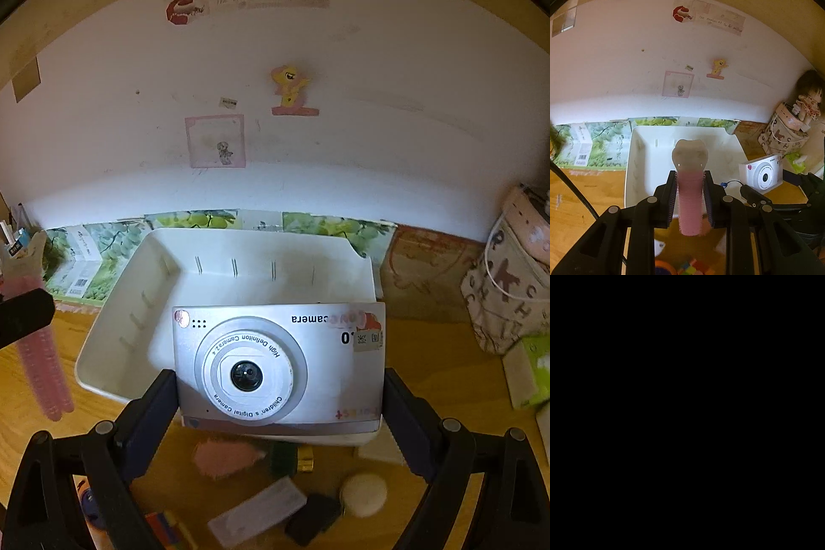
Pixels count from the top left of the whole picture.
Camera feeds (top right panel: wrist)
Guess how far the pink brush @ [690, 203] is from the lens. Use metres. Roughly is fine. Just the number.
0.12
The white bin @ [638, 148]: more than 0.5m from the lens or not? Answer yes or no.
no
Tell me how far into the scene point [634, 37] sits, measured from the camera. Use metres. Roughly is fine. Just the number.
0.19
Does point [769, 159] lie farther from the camera than point [652, 131]? Answer yes or no.
no
Which is at a greater distance from the camera, point [633, 202] or point [732, 116]?
point [732, 116]
